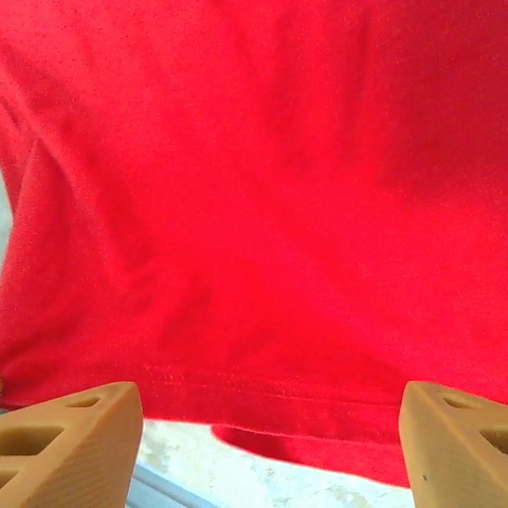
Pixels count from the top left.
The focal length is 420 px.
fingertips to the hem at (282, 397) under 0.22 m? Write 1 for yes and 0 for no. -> 1
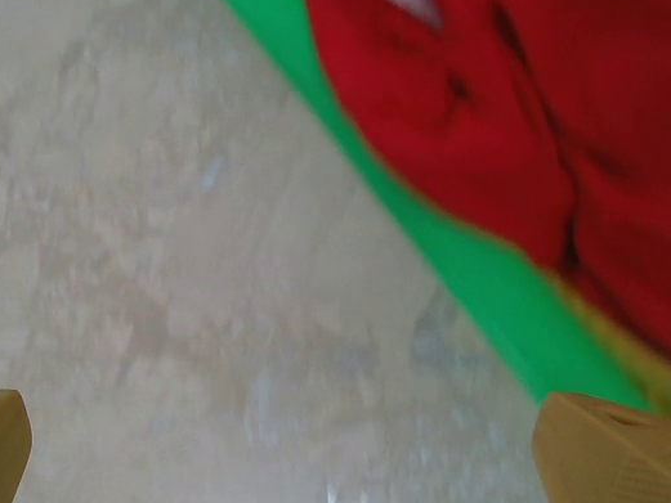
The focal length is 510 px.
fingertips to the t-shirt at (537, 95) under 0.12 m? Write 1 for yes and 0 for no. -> 1
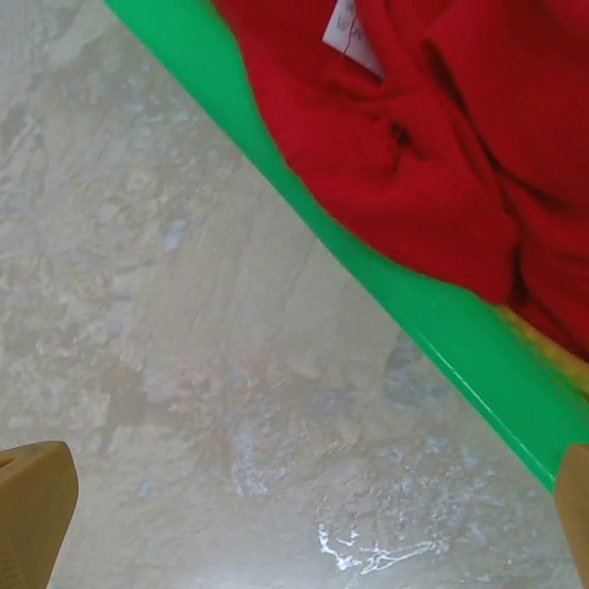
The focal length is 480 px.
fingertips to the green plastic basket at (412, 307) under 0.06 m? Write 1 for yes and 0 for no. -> 1
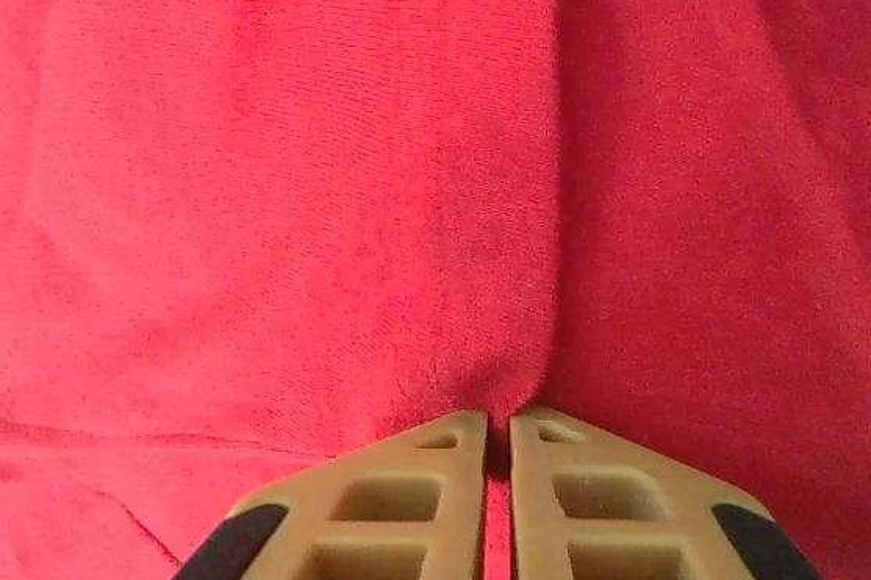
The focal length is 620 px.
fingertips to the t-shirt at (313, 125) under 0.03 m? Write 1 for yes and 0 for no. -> 0
